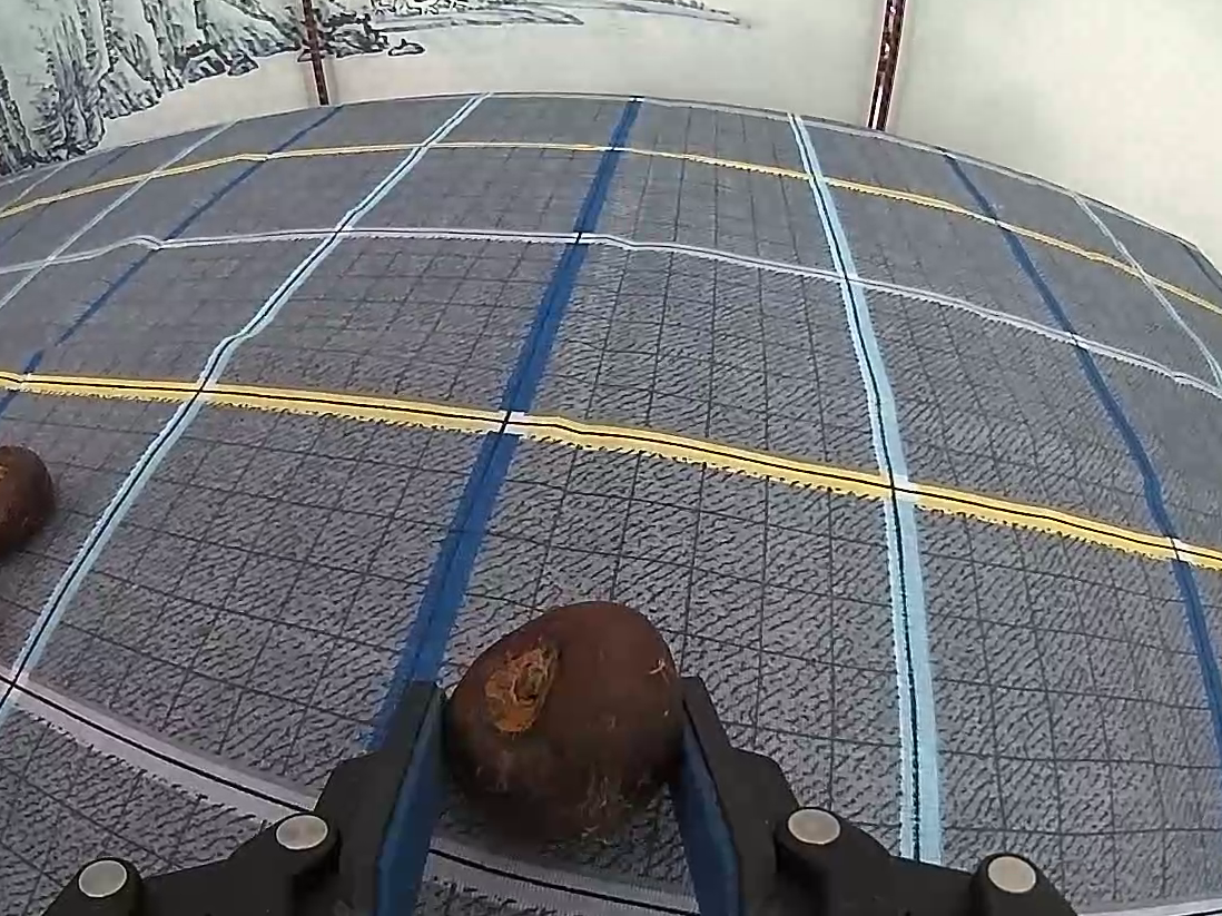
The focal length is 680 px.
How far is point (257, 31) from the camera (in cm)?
46.8
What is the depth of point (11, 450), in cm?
15.8
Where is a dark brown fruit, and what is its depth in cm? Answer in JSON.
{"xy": [564, 721], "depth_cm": 9.8}
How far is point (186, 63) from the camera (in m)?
0.488
